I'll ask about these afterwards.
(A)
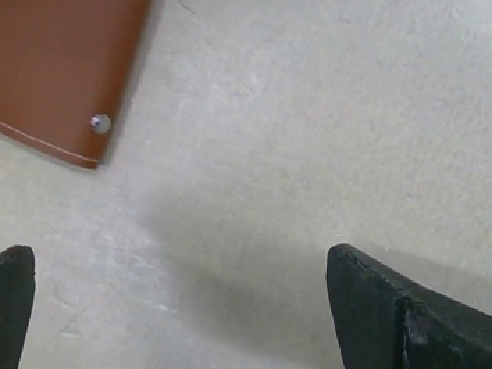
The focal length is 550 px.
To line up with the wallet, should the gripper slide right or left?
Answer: left
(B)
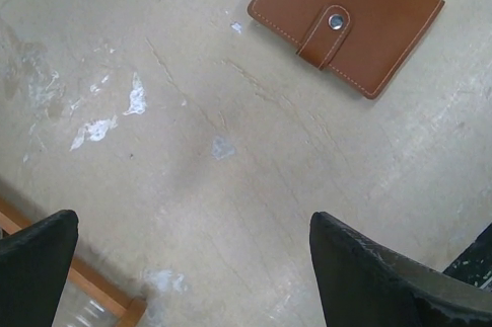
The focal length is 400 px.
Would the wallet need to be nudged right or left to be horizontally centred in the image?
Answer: left
